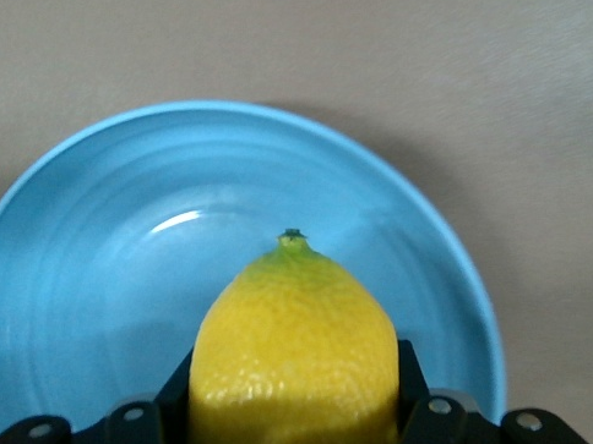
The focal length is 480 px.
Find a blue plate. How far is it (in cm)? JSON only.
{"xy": [101, 263], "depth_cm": 18.4}
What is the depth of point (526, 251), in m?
0.17
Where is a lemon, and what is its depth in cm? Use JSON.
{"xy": [294, 373], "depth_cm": 10.9}
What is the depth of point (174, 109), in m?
0.15
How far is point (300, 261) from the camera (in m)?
0.13
